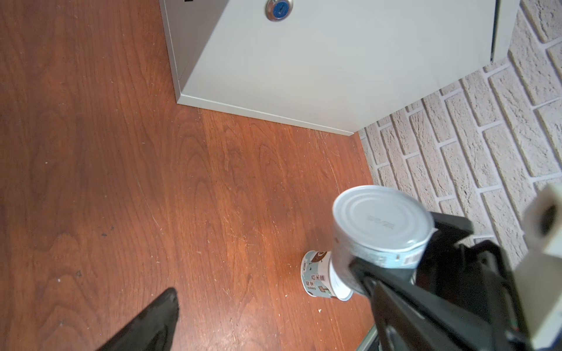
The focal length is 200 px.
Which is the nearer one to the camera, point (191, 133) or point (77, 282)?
point (77, 282)

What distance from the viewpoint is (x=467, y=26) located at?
0.281 m

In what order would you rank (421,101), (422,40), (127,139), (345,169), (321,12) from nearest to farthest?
(321,12), (127,139), (422,40), (345,169), (421,101)

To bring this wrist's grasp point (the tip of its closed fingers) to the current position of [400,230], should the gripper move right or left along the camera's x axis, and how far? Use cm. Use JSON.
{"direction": "right", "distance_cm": 9.7}

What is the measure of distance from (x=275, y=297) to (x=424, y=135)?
2.077 feet

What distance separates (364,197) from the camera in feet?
0.604

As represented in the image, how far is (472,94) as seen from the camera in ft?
1.742

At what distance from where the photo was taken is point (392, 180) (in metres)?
0.687

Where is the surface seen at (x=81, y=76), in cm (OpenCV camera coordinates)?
(-21.3, -11.0, 21.6)

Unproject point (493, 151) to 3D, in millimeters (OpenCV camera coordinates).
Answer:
(565, -78, 511)

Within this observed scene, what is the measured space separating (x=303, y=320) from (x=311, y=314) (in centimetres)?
2.2

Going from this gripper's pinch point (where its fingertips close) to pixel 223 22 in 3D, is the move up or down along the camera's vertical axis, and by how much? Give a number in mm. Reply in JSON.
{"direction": "up", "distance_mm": 195}

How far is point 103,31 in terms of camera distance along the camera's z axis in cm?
24.3

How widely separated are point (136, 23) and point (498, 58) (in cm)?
65.1

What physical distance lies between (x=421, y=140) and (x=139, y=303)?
2.519 feet

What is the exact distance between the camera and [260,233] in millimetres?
319

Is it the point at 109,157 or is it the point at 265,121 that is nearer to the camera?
the point at 109,157

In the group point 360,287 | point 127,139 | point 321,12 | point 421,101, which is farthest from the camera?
point 421,101

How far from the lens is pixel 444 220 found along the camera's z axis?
0.596 ft

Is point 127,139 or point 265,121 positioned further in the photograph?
point 265,121

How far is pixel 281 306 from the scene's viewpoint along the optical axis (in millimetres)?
309

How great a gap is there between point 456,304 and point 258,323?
0.751 feet

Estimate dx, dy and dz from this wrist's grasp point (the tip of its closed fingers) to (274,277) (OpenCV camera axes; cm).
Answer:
(-0.1, 8.9, 22.1)

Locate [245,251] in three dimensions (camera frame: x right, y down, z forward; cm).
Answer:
(-4.6, 9.5, 29.2)

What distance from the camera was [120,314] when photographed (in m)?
0.188

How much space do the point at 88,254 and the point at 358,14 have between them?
1.175 ft

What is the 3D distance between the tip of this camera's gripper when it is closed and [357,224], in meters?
0.097
